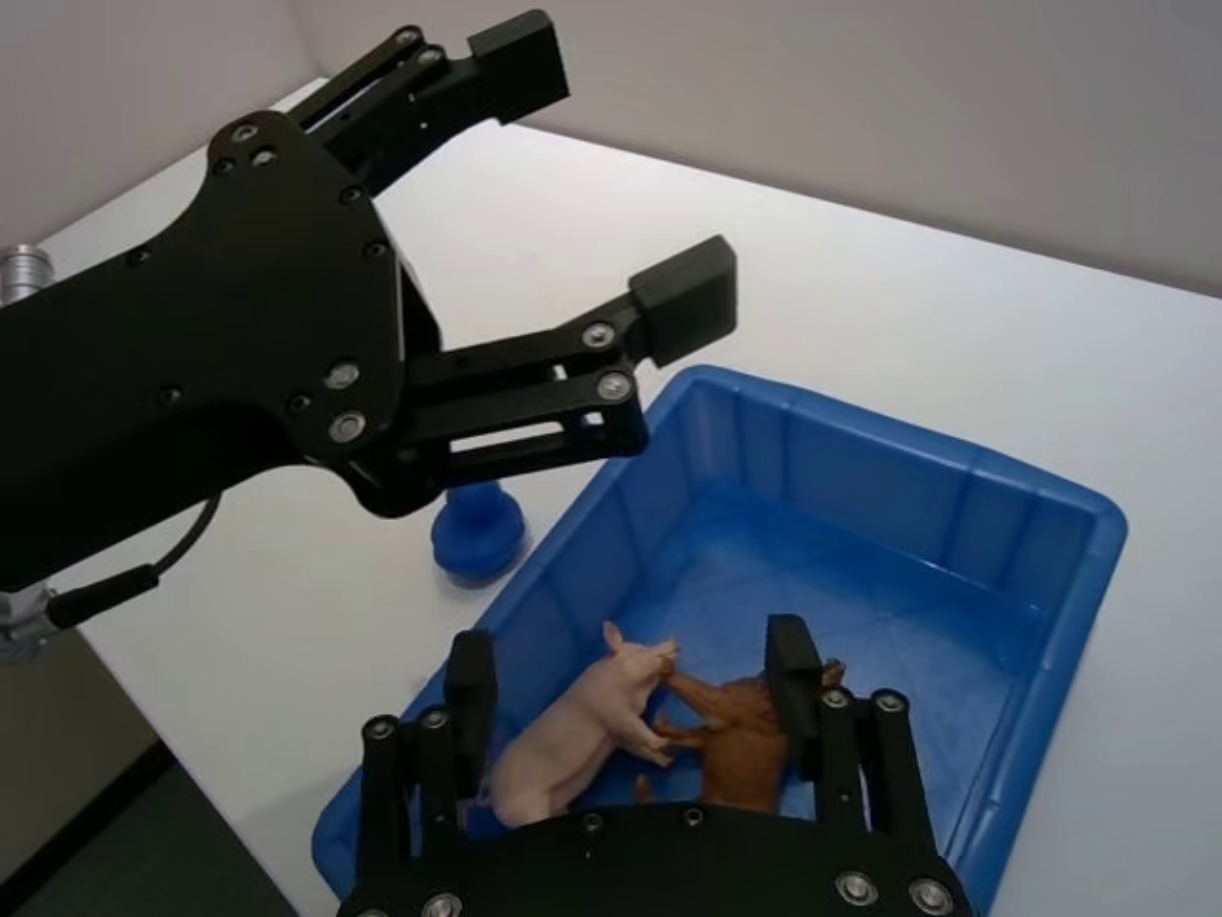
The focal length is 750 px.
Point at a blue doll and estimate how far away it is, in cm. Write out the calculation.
Pixel: (480, 533)
Endpoints: (432, 543), (525, 530)
Size in pixels = sqrt((525 - 432)**2 + (543 - 530)**2) = 94 px
Actual size ~ 4.5 cm
Depth = focal length * actual size / size in pixels = 750 * 4.5 / 94 = 35.9 cm
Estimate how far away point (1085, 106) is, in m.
0.39
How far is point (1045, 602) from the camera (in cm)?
30.1
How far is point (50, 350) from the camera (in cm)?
12.4
